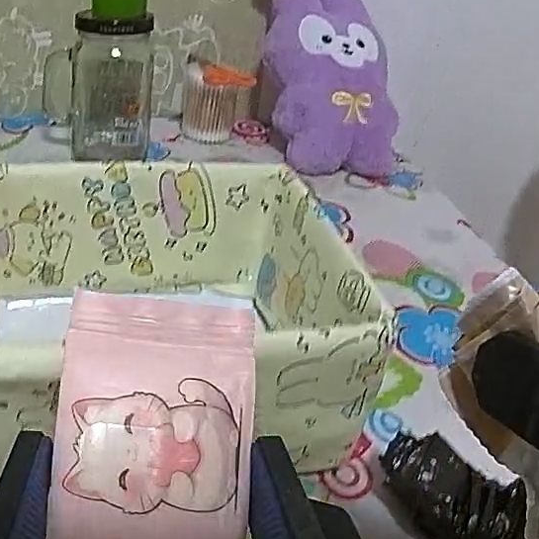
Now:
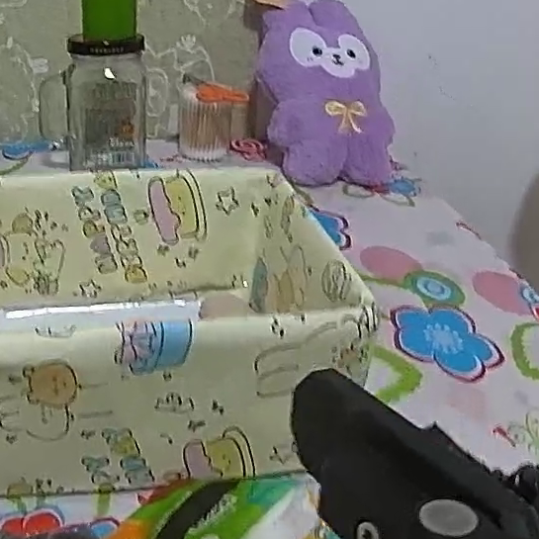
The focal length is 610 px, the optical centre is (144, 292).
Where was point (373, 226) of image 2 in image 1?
[374, 219]
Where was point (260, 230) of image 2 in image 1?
[269, 227]
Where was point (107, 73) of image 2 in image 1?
[114, 52]
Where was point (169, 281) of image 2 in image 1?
[175, 274]
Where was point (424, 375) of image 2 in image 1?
[424, 378]
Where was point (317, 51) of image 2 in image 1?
[327, 40]
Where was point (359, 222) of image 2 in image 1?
[361, 214]
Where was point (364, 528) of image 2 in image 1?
on the gripper
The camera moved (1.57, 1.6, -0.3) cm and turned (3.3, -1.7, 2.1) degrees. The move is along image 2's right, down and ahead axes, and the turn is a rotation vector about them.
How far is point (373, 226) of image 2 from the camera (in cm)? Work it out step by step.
Match in image 1: (374, 219)
Lens distortion: too large to triangulate
Depth by eye ≈ 51.3 cm
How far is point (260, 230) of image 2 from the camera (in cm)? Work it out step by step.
Match in image 1: (269, 227)
Lens distortion: small
Corrected for the turn = (269, 227) rotated by (-3.3, 1.7, -2.1) degrees = (286, 257)
Shift in y = 257 − 230 = 27 px
Pixels from centre = 257 − 292 = -35 px
Depth = (focal length × move down − pixels from centre × move ahead) ÷ shift = (610 × 1.6 − (-35) × (-0.3)) ÷ 27 = (976 − 10.5) ÷ 27 = 965.5 ÷ 27 = 35.8 cm
